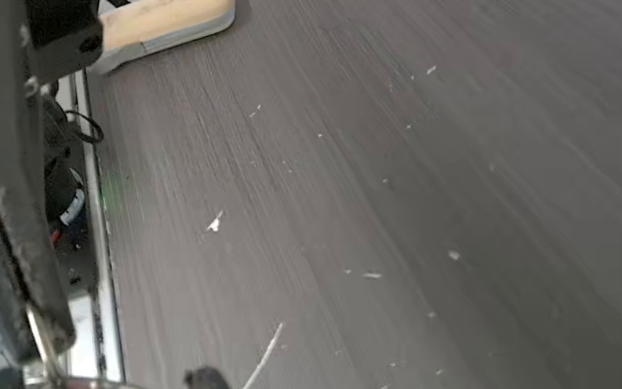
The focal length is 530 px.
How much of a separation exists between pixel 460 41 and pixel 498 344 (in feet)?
0.888

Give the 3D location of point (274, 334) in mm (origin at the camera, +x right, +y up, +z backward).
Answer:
(-32, -97, -433)

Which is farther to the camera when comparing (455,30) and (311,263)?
(455,30)

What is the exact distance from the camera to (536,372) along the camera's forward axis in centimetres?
42.0

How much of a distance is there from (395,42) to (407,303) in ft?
0.841

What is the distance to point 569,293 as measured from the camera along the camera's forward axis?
17.54 inches

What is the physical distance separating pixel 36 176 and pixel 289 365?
13.61 inches

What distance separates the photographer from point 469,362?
0.423m

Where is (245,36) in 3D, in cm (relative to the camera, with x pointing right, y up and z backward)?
(-7.2, 16.8, -60.9)

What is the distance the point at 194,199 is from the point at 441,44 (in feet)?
0.918

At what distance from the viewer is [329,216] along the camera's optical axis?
1.581 feet

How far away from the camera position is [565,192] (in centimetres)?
48.5

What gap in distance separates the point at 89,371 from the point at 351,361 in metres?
0.197

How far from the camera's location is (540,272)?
1.489ft

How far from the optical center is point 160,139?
21.14 inches

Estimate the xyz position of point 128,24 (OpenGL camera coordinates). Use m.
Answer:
(-0.209, 0.186, -0.587)

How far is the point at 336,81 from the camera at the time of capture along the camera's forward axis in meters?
0.560

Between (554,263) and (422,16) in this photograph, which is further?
(422,16)

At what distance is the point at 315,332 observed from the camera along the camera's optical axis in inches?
17.01

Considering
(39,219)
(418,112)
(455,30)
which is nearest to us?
(39,219)

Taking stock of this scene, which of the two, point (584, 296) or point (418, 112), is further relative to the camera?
point (418, 112)

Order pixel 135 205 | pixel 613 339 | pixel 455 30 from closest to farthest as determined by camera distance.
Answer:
pixel 613 339 → pixel 135 205 → pixel 455 30

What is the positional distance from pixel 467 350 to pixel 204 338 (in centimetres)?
17.5
